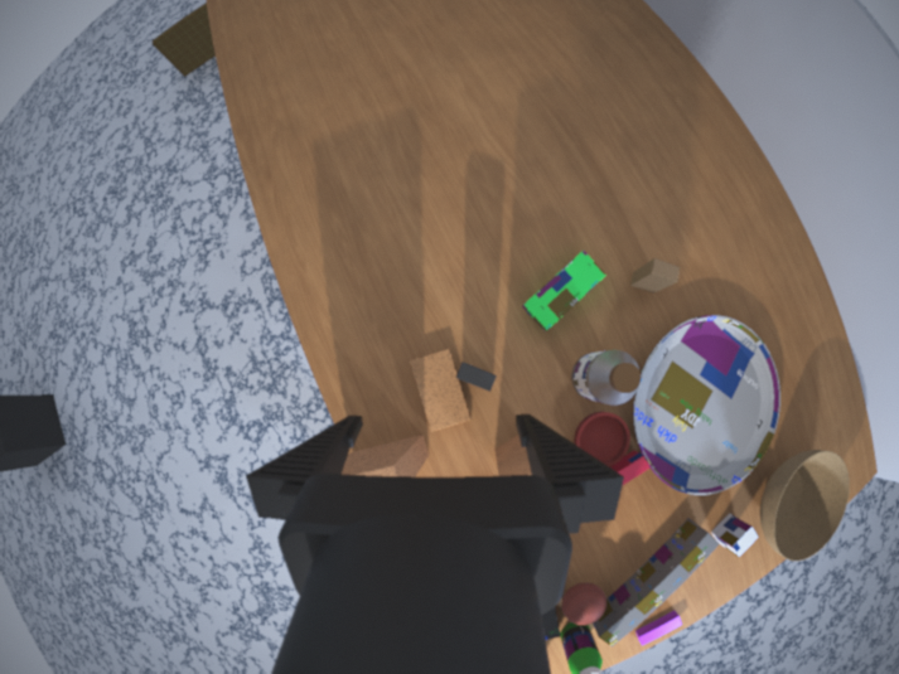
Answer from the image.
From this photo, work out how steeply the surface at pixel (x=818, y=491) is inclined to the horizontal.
Approx. 54°.
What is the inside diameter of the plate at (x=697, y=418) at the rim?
Approx. 9 inches.
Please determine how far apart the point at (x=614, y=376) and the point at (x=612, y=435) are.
Approx. 6 inches.
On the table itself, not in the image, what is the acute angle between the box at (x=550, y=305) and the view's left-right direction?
Approx. 42°.
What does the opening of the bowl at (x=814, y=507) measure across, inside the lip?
Approx. 6 inches.
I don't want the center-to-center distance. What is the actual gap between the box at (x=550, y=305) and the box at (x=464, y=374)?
Approx. 3 inches.
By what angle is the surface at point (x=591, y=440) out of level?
Approx. 0°.
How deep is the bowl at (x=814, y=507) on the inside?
Approx. 3 inches.
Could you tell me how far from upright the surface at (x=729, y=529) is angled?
Approx. 0°.
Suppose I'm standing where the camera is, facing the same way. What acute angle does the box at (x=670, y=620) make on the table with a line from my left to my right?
Approx. 24°.
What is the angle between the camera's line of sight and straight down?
Approx. 6°.
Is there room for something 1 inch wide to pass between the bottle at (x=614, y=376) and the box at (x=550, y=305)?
Yes.
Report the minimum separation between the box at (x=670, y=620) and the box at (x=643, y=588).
Approx. 2 inches.
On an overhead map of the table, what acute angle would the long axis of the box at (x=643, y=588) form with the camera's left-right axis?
Approx. 46°.
